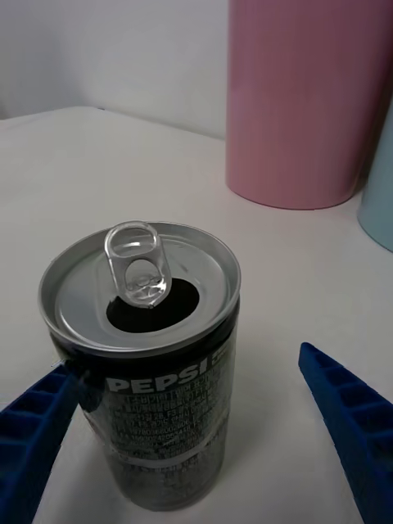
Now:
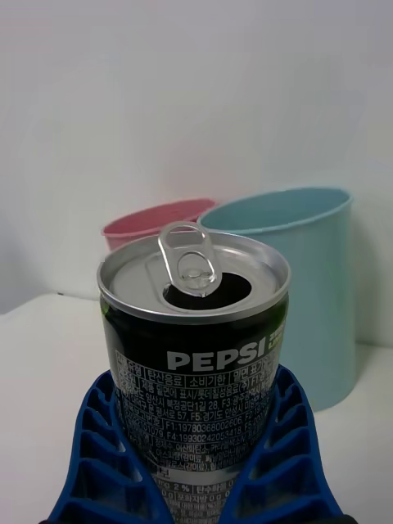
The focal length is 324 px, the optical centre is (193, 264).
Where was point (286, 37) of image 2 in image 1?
out of view
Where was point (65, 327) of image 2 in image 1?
[108, 136]
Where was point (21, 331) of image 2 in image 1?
[51, 131]
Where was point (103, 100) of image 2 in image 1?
out of view
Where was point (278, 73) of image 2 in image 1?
out of view
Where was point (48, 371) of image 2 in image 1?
[85, 170]
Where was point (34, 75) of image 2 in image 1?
out of view
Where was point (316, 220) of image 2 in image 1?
out of view
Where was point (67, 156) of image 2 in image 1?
out of view
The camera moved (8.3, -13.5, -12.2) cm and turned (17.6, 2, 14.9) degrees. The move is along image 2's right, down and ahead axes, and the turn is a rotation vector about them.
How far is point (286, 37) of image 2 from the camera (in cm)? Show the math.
Match in image 1: out of view, so can't triangulate
Depth ~ 34.0 cm
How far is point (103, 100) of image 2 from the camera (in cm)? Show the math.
Match in image 1: out of view, so can't triangulate
Depth ~ 50.9 cm
